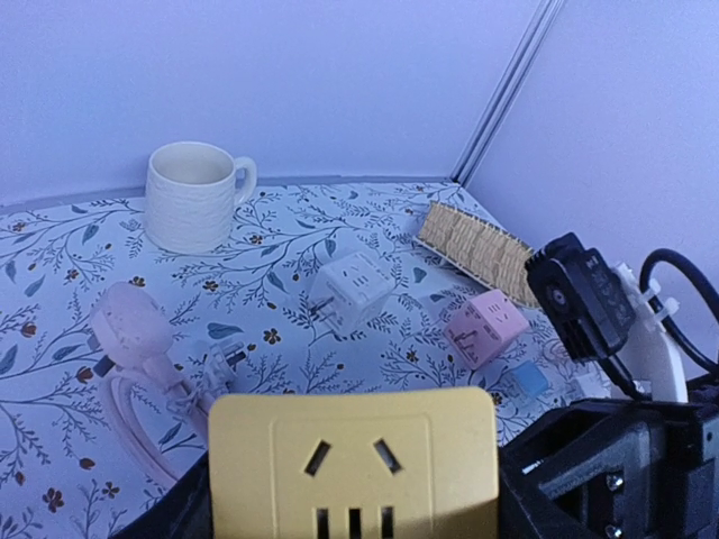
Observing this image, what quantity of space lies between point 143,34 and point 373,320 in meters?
0.398

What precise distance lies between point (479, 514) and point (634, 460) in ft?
0.264

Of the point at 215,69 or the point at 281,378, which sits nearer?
the point at 281,378

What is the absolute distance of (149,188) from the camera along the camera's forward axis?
1.098 feet

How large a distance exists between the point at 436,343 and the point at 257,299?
0.195m

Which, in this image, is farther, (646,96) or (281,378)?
(646,96)

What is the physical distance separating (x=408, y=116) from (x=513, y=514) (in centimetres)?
61.7

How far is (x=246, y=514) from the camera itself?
0.208 ft

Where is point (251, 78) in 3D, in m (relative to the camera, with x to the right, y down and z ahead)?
(-0.129, -0.229, 0.422)

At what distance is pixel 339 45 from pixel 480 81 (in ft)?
1.010

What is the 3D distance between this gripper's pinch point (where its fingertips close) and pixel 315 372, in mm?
244

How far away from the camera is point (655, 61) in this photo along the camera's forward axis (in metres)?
0.425

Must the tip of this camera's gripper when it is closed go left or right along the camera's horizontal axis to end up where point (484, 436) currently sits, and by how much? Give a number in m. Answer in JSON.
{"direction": "right", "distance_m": 0.026}

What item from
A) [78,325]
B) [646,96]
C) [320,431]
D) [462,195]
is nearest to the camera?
[320,431]

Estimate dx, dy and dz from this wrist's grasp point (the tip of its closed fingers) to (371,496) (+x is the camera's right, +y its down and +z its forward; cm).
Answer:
(0.3, -0.7, -2.9)

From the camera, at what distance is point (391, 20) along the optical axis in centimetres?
45.3

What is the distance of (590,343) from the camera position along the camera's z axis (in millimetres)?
131

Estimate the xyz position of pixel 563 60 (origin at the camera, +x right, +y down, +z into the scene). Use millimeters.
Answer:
(378, -373, 561)

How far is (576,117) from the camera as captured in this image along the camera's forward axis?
569 millimetres

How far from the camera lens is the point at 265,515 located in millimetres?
63

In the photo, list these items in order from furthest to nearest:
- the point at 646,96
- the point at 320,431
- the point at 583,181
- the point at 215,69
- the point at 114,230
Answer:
the point at 583,181 → the point at 646,96 → the point at 215,69 → the point at 114,230 → the point at 320,431

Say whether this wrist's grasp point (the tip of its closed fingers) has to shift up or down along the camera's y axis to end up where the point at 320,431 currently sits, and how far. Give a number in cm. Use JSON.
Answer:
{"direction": "up", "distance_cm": 1.9}

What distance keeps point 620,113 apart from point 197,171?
64.4cm

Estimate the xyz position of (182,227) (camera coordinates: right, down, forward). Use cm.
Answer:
(-17.0, -3.6, 34.8)

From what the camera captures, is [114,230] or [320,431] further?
[114,230]

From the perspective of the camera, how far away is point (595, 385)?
0.404 m

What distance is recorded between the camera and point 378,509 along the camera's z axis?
0.064 metres
